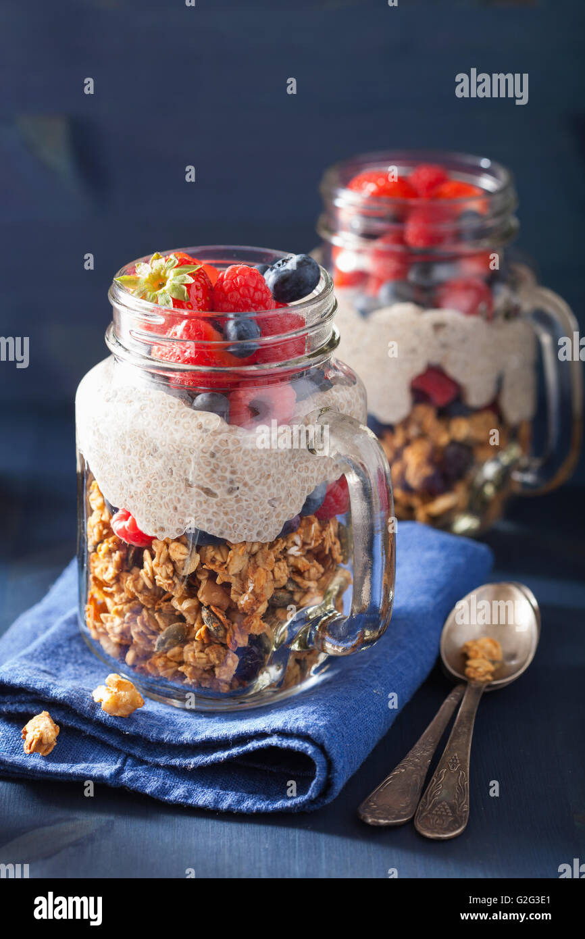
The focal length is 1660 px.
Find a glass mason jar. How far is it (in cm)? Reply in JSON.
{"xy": [230, 502], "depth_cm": 44.0}
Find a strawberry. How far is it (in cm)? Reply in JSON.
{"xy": [171, 283], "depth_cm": 44.0}
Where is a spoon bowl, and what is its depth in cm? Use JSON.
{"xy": [495, 623], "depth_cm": 50.8}
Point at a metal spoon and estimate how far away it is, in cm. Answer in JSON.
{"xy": [517, 658], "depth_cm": 49.9}
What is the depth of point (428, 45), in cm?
61.8
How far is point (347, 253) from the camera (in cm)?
55.6
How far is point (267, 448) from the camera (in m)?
0.438
